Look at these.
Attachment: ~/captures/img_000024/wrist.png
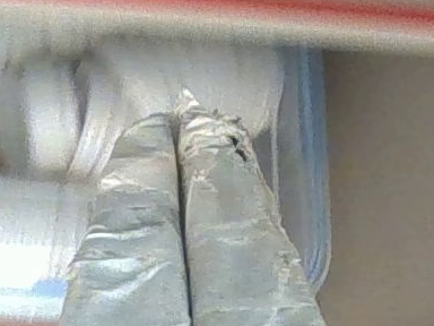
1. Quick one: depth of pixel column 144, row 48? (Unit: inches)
It's roughly 19.3 inches from the lens.
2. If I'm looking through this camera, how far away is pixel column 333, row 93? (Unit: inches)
About 20.5 inches from the camera.
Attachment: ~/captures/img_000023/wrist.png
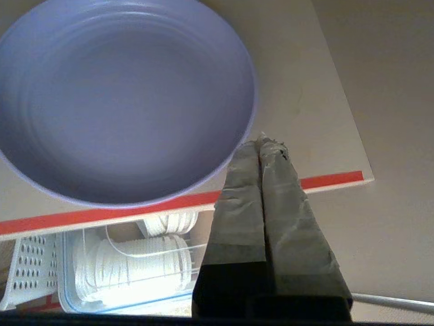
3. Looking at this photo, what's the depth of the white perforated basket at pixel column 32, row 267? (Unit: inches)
Estimated at 17.5 inches.
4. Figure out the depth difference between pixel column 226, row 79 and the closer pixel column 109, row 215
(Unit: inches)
Estimated 1.3 inches.
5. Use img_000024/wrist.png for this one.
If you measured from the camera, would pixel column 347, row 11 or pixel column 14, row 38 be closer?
Pixel column 347, row 11 is in front.
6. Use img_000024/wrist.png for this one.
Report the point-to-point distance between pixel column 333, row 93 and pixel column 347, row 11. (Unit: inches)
Approximately 9.2 inches.
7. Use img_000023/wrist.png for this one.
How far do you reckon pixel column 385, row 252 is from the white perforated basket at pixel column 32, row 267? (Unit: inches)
Straight line: 18.6 inches.
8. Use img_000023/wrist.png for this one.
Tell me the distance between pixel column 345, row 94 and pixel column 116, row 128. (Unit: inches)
Best guess: 8.1 inches.
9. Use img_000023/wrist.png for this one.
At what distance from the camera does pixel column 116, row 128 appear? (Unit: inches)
The depth is 9.3 inches.
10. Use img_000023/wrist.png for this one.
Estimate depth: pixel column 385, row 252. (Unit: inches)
Around 9.1 inches.
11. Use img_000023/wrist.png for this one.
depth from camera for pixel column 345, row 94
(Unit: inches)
Estimated at 10.4 inches.
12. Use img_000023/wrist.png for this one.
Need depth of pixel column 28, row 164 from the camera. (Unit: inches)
8.1 inches from the camera.
